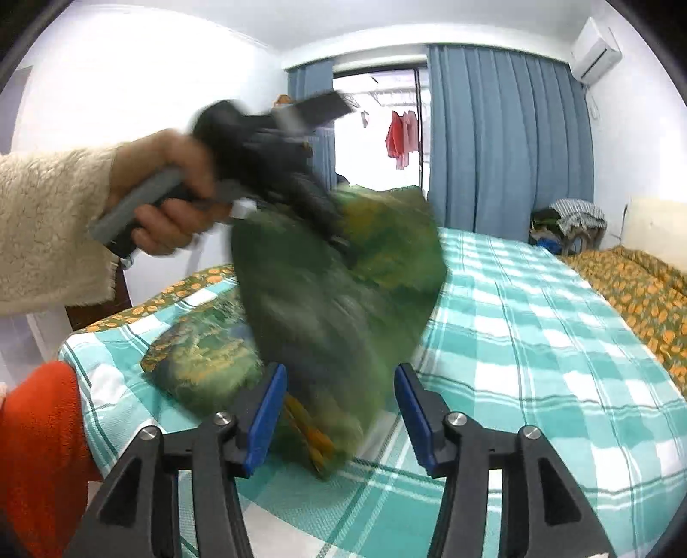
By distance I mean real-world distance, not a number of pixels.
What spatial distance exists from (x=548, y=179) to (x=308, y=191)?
8.530 ft

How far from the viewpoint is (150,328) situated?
0.45 metres

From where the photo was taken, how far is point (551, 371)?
330mm

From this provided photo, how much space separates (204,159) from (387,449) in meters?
0.31

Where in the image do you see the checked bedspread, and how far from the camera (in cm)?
[536, 343], 41.5 cm

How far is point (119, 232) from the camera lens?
0.477ft

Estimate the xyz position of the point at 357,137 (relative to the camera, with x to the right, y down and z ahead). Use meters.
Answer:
(0.257, -2.246, 3.253)

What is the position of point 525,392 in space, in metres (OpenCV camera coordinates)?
(0.270, 0.140, 0.295)

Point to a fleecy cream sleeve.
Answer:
(47,231)

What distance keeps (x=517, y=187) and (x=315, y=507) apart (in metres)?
2.45

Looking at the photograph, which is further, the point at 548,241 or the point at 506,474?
the point at 548,241

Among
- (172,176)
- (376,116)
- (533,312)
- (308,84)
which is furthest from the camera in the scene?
(376,116)

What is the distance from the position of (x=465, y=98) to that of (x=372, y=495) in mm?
2697

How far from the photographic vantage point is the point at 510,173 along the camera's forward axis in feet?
5.67

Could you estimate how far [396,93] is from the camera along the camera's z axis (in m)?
2.62

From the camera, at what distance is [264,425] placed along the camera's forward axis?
0.267 feet

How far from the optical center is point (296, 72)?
2215 mm

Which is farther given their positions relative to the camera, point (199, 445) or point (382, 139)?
point (382, 139)

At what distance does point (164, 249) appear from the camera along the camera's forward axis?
16.7 centimetres
